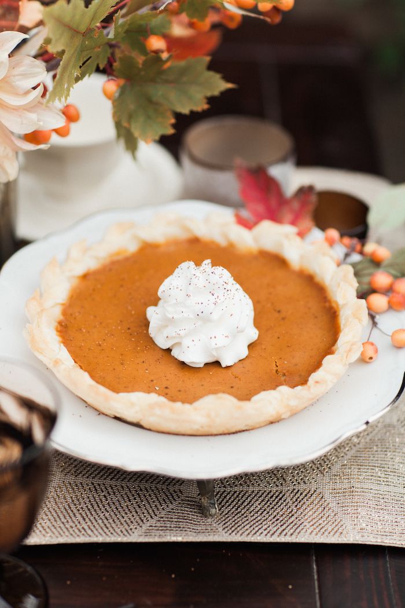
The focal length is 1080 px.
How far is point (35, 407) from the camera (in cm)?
62.3
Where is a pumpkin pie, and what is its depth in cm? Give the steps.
Location: (164, 384)
Opposite edges: (28, 326), (363, 326)
Size in pixels = 363 - 28 = 335 px
Real size ≈ 23.2 cm
Distance from the camera = focal length × real size / size in pixels = 1080 × 23.2 / 335 = 74.8 cm
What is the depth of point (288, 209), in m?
0.857
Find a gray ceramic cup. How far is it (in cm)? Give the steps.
Location: (230, 148)
Opposite edges: (183, 168), (293, 141)
Size in pixels = √((293 - 183)² + (168 - 141)²) = 113 px
Real size ≈ 10.4 cm
Distance from the camera = focal length × real size / size in pixels = 1080 × 10.4 / 113 = 99.4 cm
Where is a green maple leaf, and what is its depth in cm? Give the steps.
Location: (161, 92)
Opposite edges: (113, 110), (218, 74)
Size in pixels = √((218 - 113)² + (110 - 74)²) = 111 px
Real size ≈ 8.0 cm
Distance from the camera = focal length × real size / size in pixels = 1080 × 8.0 / 111 = 77.8 cm
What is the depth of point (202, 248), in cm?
82.7
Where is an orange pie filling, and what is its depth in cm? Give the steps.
Location: (154, 369)
Opposite edges: (59, 323), (339, 326)
Size in pixels = √((339 - 59)² + (326 - 323)²) = 280 px
Real size ≈ 19.4 cm
Distance from the camera = focal length × real size / size in pixels = 1080 × 19.4 / 280 = 74.8 cm
